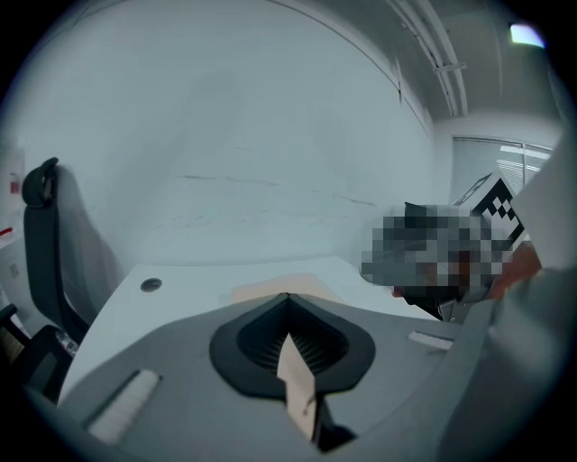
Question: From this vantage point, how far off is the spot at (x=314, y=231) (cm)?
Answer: ~64.3 cm

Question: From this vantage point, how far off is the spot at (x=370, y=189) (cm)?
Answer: ~75.5 cm

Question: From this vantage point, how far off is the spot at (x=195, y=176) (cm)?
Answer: ~38.2 cm

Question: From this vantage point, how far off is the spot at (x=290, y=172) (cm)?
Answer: ~52.0 cm

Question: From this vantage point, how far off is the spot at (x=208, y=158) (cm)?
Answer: ~38.4 cm

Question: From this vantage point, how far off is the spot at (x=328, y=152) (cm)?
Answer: ~56.4 cm

